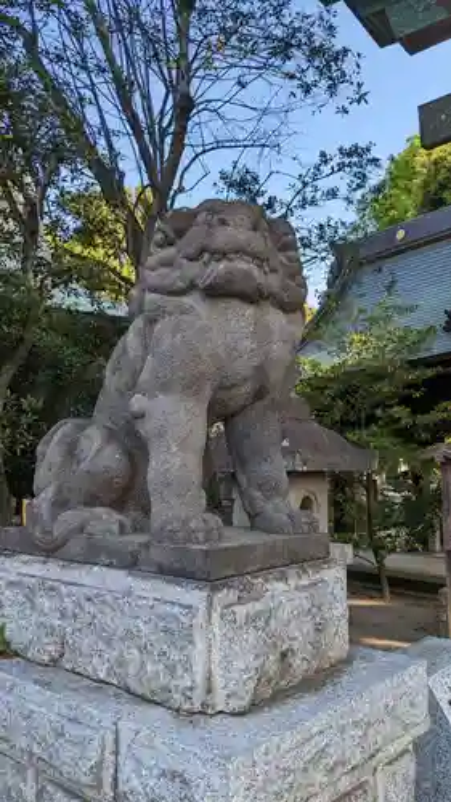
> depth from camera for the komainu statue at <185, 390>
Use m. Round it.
2.01 metres
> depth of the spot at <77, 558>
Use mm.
2087 millimetres
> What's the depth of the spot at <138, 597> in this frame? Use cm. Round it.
192 centimetres
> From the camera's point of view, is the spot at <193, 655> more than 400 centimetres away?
nope
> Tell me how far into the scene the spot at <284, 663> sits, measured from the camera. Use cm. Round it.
195 centimetres
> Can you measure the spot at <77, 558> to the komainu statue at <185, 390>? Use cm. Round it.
50 centimetres
